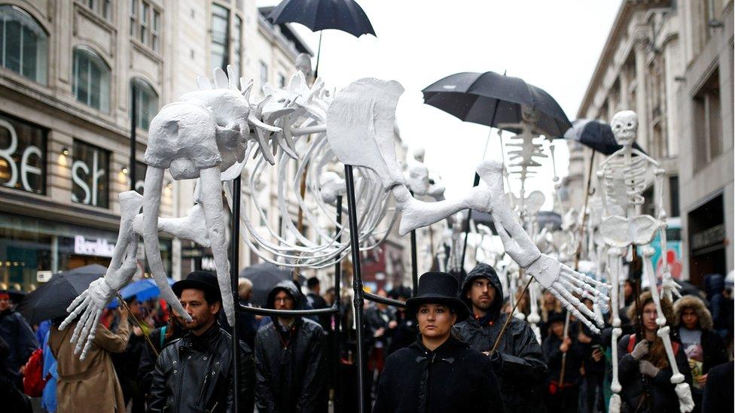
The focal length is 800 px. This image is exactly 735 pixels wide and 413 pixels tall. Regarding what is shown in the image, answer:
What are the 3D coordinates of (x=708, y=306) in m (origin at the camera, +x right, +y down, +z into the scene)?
(4.88, 1.43, 11.41)

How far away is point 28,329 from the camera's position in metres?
8.80

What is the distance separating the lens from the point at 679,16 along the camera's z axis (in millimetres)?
25797

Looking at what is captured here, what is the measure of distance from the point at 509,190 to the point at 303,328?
405 centimetres

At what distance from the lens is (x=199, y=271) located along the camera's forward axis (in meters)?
5.34

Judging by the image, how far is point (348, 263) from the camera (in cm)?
1295

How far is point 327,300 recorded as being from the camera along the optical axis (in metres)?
14.3

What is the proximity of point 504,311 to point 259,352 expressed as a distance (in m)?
4.55

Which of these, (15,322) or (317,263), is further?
(15,322)

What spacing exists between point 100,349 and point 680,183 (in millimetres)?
23218

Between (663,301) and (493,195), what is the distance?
3266 millimetres

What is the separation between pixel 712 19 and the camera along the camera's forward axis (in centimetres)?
2167

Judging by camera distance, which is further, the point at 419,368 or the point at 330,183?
the point at 330,183

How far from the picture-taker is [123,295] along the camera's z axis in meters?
11.1

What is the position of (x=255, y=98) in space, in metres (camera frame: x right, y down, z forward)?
(-0.86, -0.83, 6.14)

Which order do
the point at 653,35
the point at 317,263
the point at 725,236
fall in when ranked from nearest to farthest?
the point at 317,263 < the point at 725,236 < the point at 653,35

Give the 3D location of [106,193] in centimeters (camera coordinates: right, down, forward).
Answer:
(-685, -34, 2094)

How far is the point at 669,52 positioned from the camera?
29.2 m

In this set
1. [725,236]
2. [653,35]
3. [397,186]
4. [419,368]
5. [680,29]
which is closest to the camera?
[419,368]

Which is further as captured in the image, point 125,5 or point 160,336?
point 125,5

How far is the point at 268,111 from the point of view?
598cm

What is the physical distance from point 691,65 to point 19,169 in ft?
60.0

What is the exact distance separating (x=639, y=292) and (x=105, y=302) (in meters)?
5.12
